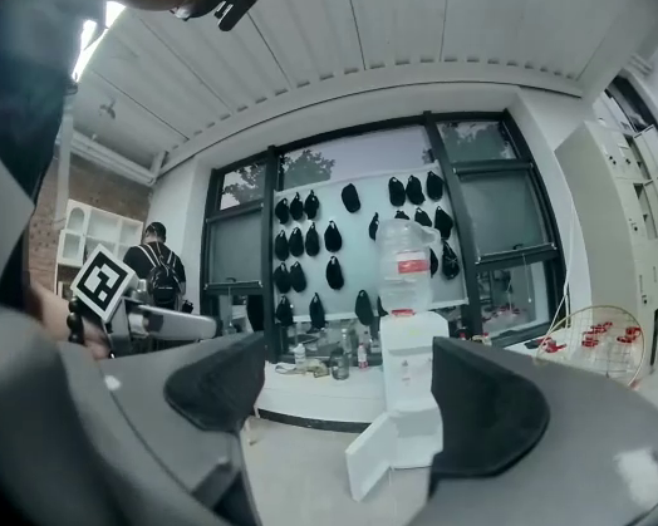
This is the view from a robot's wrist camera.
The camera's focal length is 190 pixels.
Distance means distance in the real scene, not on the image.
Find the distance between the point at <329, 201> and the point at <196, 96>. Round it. 1.8 m
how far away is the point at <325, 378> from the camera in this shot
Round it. 1.3 m
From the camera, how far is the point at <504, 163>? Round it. 1.2 m
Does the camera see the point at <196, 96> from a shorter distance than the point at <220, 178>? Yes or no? yes
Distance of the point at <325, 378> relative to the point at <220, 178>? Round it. 2.6 m
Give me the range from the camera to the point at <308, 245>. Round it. 1.7 m
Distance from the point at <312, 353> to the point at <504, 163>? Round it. 2.4 m
